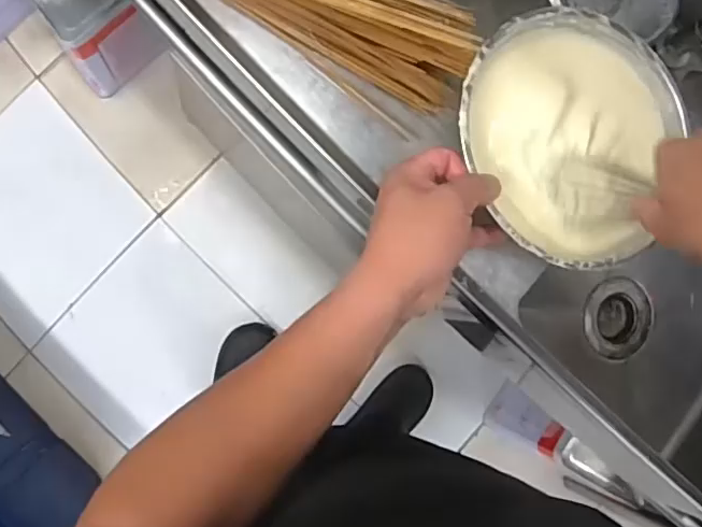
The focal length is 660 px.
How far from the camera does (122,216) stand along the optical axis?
1255 millimetres

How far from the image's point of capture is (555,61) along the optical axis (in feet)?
1.682

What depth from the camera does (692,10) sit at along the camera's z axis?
0.558 m

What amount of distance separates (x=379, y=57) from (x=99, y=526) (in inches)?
16.16

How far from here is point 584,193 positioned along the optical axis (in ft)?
1.723

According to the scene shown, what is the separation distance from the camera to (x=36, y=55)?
1248mm

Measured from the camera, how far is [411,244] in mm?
414

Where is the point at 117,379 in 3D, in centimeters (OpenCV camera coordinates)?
(-47.6, 24.9, 129.0)

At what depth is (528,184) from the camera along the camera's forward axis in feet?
1.697

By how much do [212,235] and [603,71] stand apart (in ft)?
3.029

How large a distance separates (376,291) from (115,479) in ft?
0.643

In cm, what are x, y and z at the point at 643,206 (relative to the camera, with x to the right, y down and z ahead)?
(19.4, -3.3, 41.1)

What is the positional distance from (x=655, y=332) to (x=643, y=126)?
0.478 metres

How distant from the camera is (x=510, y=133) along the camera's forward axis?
1.677ft

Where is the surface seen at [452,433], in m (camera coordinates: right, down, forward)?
(0.215, 0.379, 1.419)

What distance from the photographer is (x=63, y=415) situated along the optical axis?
1264 mm
